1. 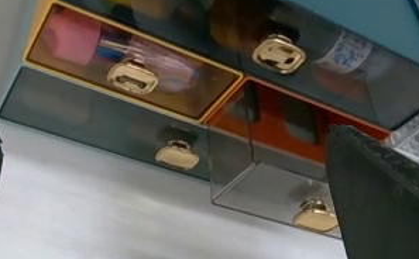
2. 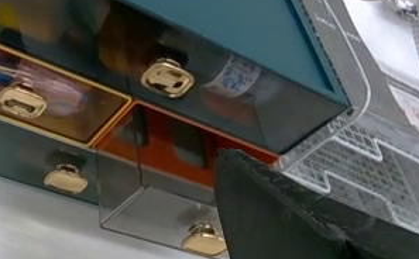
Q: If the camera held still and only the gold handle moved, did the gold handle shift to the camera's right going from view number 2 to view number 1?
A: Yes.
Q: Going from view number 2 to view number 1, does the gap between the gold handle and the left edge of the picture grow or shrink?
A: Grow.
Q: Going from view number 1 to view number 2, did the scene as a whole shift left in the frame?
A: Yes.
